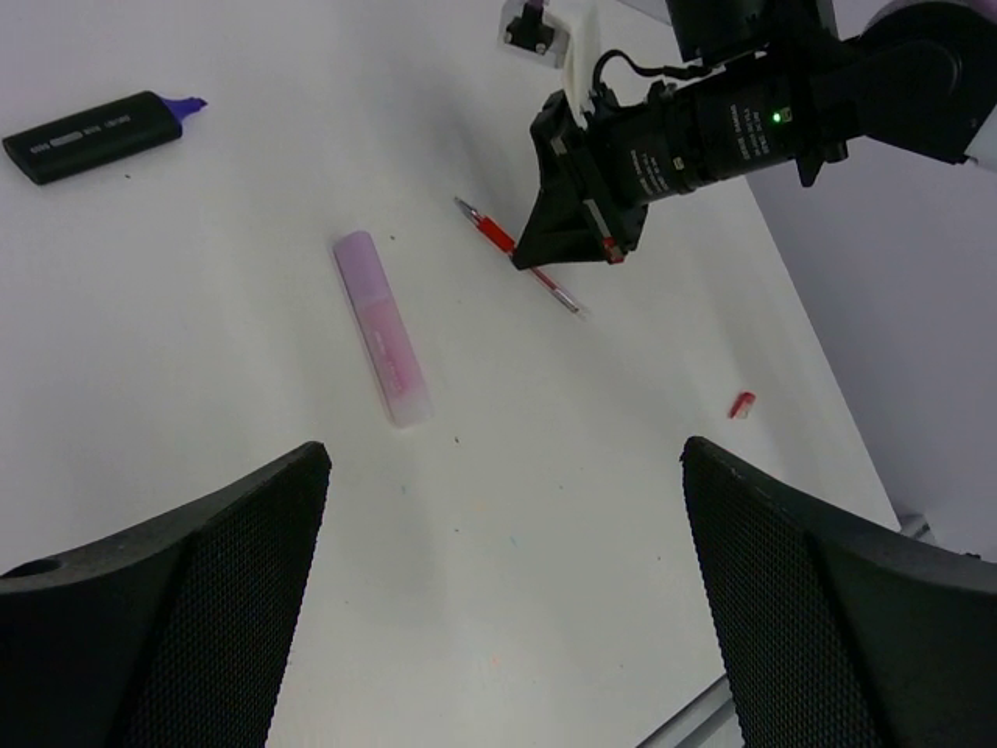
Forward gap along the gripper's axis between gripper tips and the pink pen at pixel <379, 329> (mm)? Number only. 160
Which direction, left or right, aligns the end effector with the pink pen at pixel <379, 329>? left
